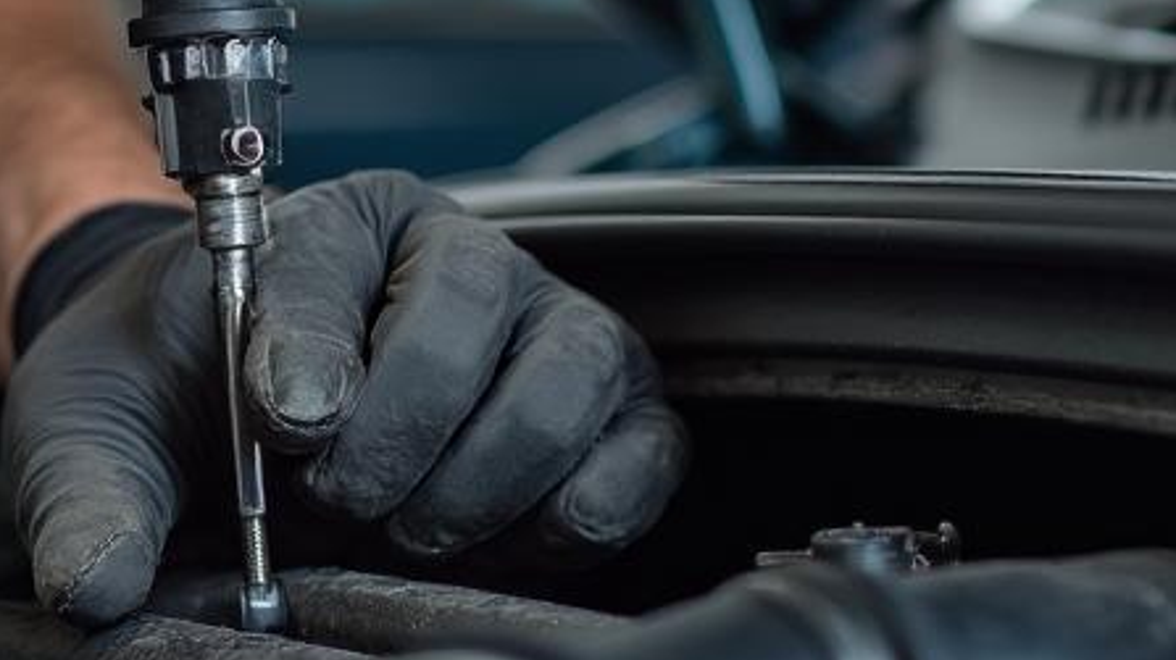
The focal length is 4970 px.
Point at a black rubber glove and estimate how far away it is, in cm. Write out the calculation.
Location: (335, 390)
Edge pixels: (6, 414), (659, 374)
Size in pixels = sqrt((659 - 6)**2 + (414 - 374)**2) = 654 px
Real size ~ 17.6 cm
Depth = focal length * real size / size in pixels = 4970 * 17.6 / 654 = 133.7 cm
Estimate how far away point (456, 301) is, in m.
1.34
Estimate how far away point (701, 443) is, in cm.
138.1
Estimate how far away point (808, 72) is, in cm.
192.5
